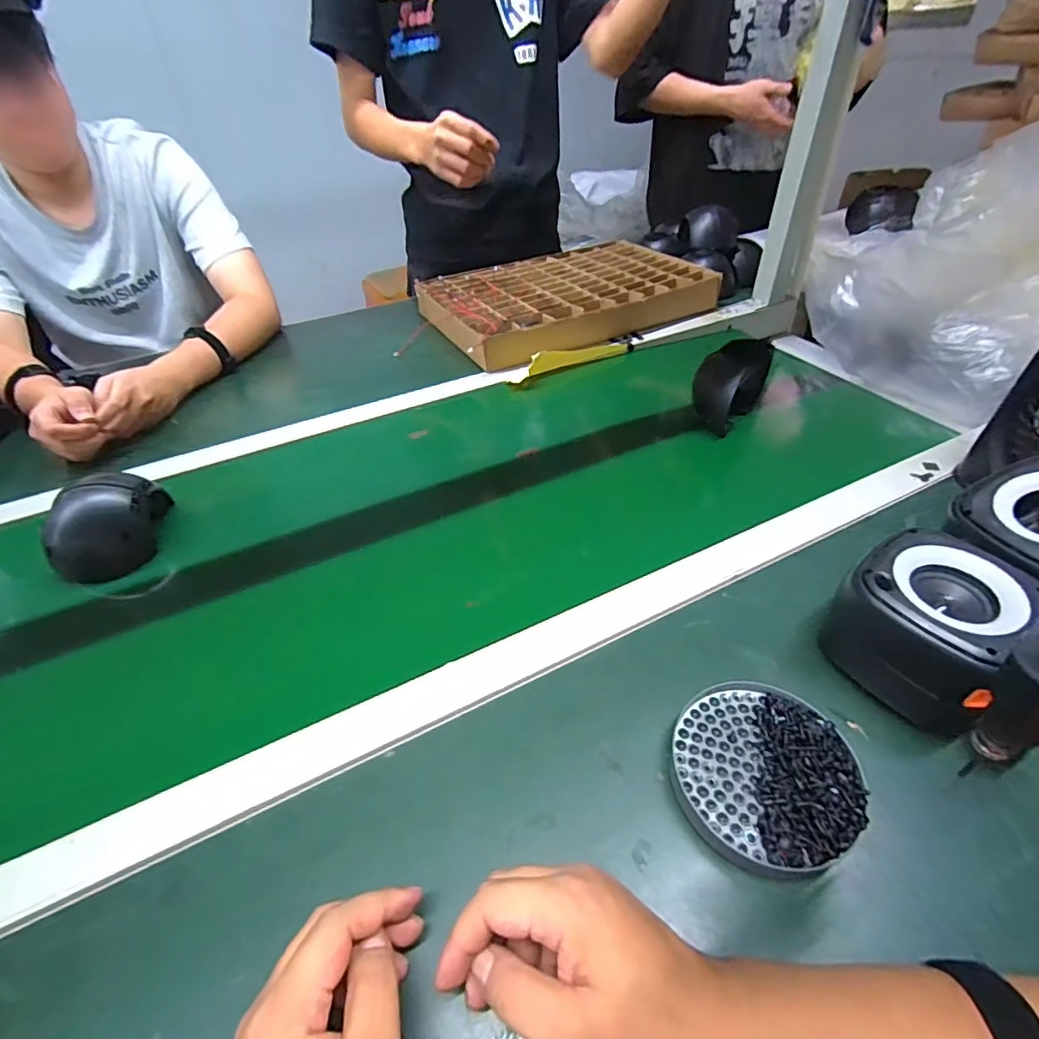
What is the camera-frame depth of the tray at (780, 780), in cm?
34.3
